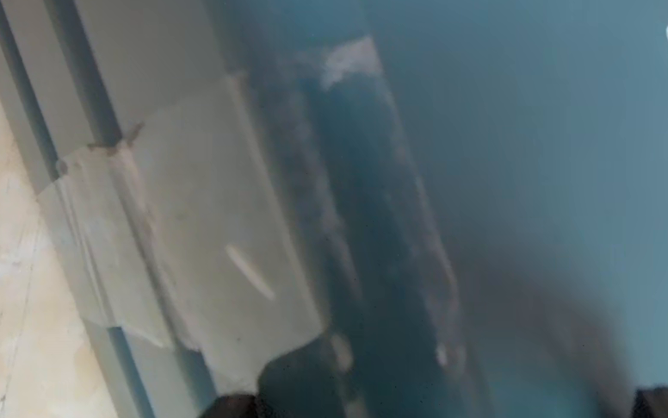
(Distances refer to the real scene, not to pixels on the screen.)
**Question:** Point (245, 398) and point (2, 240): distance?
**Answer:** 19 cm.

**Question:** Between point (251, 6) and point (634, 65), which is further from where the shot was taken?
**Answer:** Point (634, 65).

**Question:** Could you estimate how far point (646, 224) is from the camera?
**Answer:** 11 cm.

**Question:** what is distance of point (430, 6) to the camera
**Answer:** 8 cm.

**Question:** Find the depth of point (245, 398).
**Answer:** 10 cm.

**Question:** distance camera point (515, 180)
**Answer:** 9 cm.

